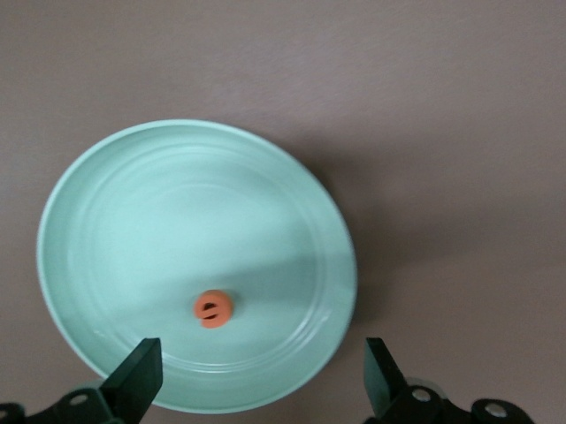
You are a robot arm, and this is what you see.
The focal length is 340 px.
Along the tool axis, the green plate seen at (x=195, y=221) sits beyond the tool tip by 6 centimeters.
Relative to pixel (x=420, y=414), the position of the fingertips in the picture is higher.
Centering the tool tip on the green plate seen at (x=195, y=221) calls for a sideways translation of 5 centimeters left.
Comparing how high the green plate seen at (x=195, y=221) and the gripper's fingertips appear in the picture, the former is higher.
